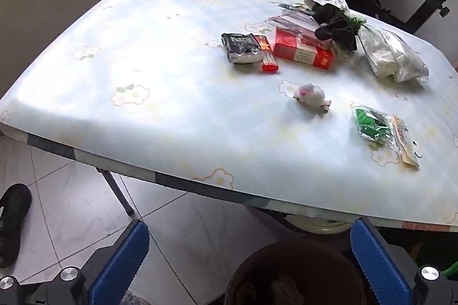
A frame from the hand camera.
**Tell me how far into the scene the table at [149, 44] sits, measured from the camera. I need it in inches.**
around 13.0 in

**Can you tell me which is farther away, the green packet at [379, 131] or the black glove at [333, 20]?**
the black glove

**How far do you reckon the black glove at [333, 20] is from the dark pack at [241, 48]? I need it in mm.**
around 163 mm

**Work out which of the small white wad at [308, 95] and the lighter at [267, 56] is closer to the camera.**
the small white wad

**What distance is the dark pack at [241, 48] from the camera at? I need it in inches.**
around 12.5 in

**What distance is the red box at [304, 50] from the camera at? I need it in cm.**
around 34.2 cm

